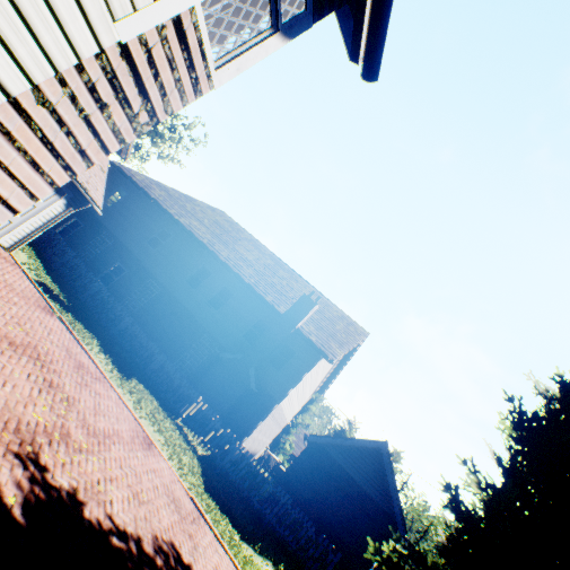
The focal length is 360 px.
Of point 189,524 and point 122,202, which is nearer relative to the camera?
point 189,524

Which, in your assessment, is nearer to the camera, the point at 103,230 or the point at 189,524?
the point at 189,524

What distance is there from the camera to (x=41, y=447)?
6.06 meters

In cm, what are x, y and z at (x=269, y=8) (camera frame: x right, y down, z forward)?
(-17, -305, 392)

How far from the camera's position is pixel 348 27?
5100mm

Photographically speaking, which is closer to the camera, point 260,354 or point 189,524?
point 189,524

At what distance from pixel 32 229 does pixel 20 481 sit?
38.1 feet

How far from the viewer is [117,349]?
1619 cm

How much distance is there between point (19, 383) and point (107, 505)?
2797mm

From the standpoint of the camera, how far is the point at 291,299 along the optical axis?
22741 mm

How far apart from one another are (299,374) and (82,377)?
36.6 ft

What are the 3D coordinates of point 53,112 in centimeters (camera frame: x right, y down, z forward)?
(-190, -142, 301)

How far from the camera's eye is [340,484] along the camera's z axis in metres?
16.8

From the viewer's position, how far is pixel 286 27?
415 centimetres

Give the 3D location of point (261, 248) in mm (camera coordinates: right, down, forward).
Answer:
(-1802, -2775, 27648)

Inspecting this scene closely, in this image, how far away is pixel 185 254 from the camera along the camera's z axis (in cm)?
2265

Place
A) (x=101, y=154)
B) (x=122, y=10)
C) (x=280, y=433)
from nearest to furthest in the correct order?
(x=122, y=10) < (x=101, y=154) < (x=280, y=433)

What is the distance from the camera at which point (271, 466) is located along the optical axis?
29.7m

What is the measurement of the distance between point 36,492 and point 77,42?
567cm

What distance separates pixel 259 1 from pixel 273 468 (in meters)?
31.6

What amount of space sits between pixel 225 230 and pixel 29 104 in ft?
78.8

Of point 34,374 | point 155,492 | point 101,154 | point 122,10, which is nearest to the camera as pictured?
point 122,10

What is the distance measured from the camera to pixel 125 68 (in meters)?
3.18
